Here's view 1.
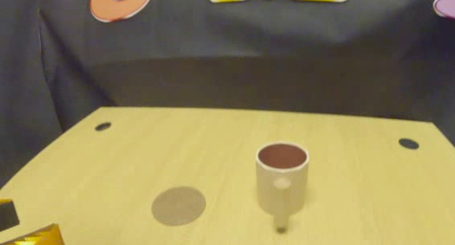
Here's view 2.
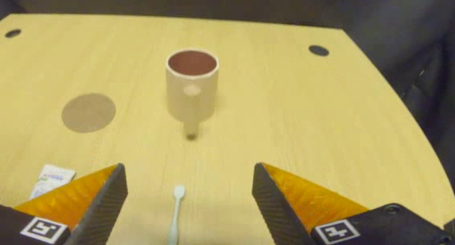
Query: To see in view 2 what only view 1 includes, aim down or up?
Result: up
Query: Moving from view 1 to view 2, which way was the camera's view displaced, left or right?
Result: right
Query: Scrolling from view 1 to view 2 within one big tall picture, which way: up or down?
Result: down
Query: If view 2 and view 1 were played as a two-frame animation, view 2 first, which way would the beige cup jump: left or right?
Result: right
